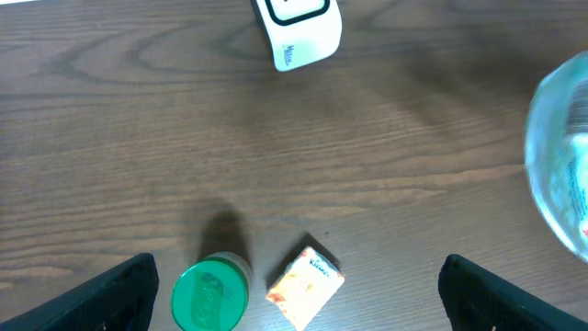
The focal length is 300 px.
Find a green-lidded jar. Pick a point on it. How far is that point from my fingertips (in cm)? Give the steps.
Where the fingertips would meet: pixel (293, 271), depth ≈ 9.5 cm
Green-lidded jar: pixel (213, 285), depth ≈ 25.8 cm
Forward = object depth - fingertip depth = 25.8 - 9.5 = 16.3 cm
Right of the fingertips ≈ -7.1 cm
Down from the fingertips ≈ 7.0 cm
Straight-line distance = √(forward² + right² + down²) = √(16.3² + (-7.1)² + 7.0²) = 19.1 cm
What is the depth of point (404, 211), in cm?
36.8
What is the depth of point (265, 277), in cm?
34.3
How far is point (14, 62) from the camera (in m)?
0.368
